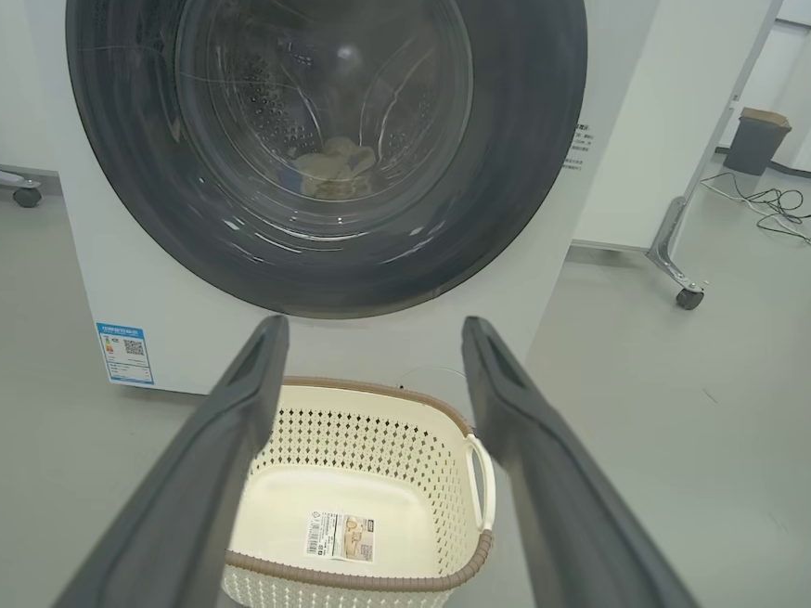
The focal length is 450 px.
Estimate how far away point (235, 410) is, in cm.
8.0
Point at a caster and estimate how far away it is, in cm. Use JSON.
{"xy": [28, 196], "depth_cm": 119.2}
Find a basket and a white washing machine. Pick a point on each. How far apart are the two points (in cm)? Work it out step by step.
Basket: pixel (362, 470), depth ≈ 58.9 cm
White washing machine: pixel (333, 100), depth ≈ 46.6 cm
Gap in the image plane ≈ 44.1 cm
Depth gap = 58.9 - 46.6 = 12.3 cm
Total distance = sqrt(gap in the image plane^2 + depth gap^2) = sqrt(44.1^2 + 12.3^2) = 45.8 cm
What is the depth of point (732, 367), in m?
0.922
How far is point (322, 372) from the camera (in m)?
0.618
